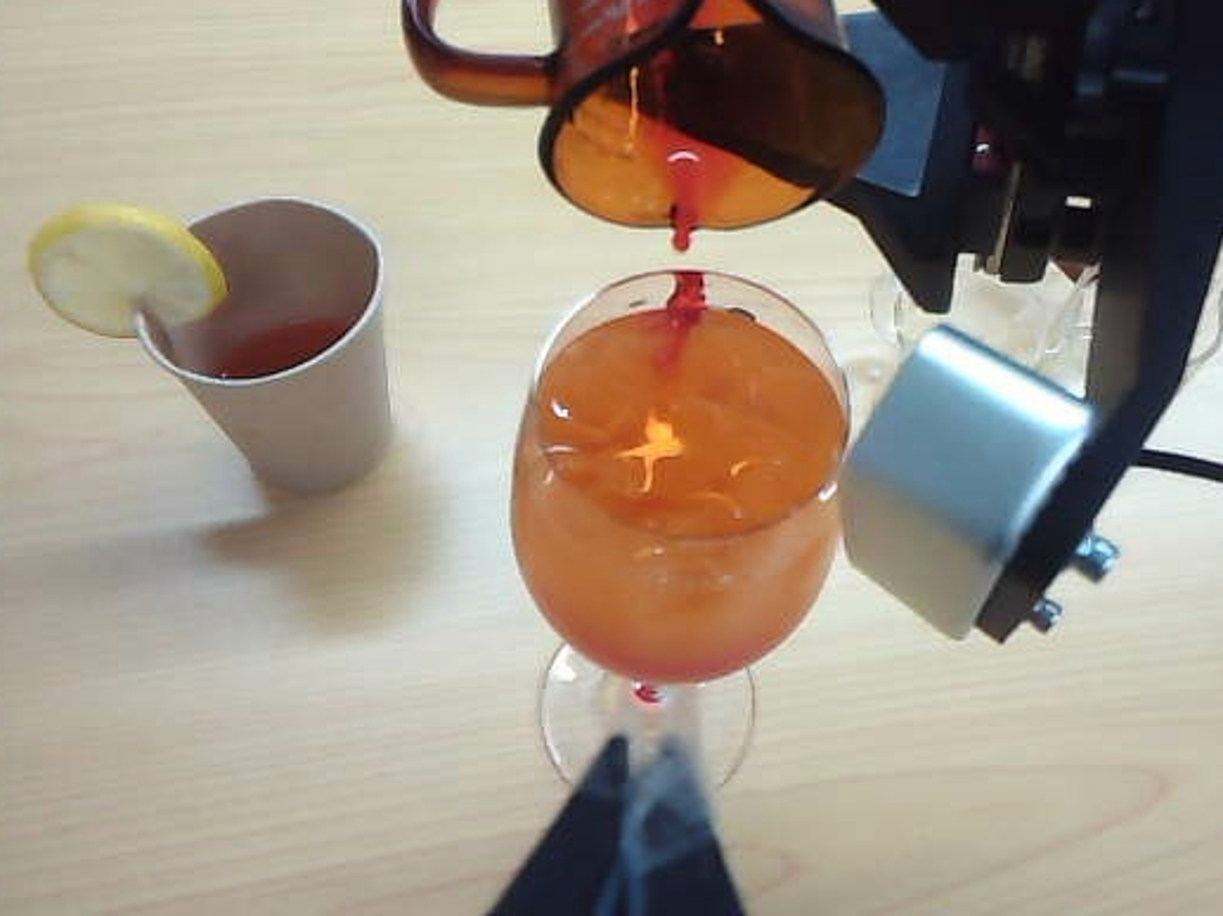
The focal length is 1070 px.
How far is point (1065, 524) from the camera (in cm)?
12.5
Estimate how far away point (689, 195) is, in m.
0.20
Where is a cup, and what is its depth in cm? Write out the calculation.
Pixel: (275, 346)
Endpoints: (255, 202), (269, 483)
Span in pixels = √((269 - 255)² + (483 - 202)²) = 281 px
True span ≈ 10.4 cm
Depth = focal length × true span / span in pixels = 1070 × 10.4 / 281 = 39.6 cm
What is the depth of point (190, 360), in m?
0.37
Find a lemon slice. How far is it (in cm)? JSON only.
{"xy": [112, 263], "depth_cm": 32.8}
